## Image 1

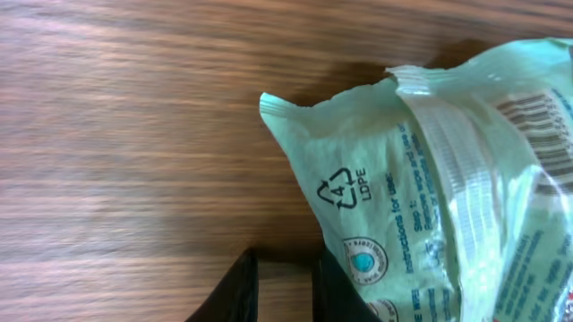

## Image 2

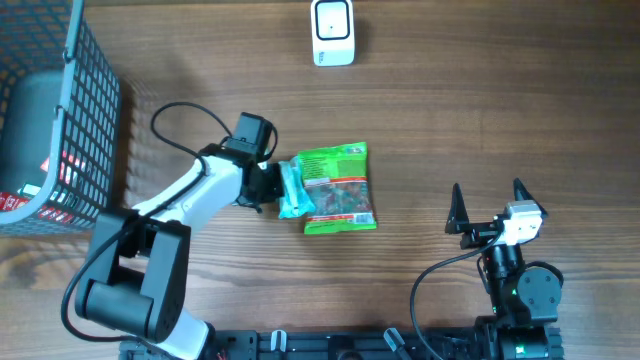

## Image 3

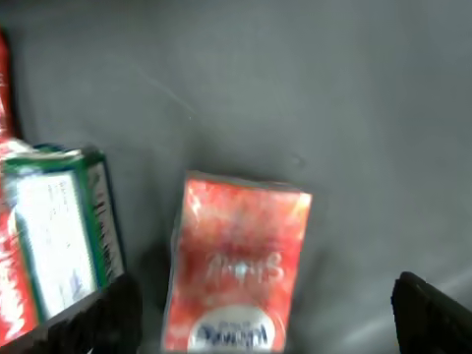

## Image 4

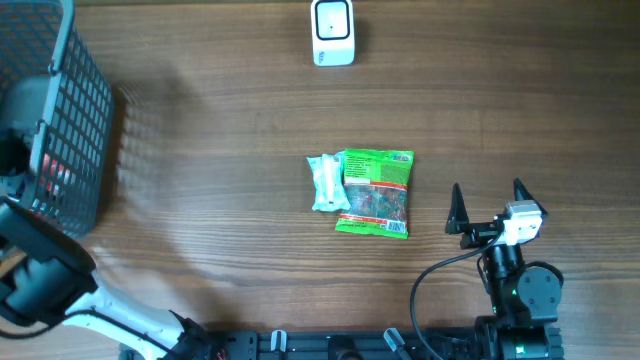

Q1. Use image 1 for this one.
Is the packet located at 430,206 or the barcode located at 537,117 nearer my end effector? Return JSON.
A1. {"value": "packet"}

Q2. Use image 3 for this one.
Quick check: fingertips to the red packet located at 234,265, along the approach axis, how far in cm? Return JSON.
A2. {"value_cm": 1.9}

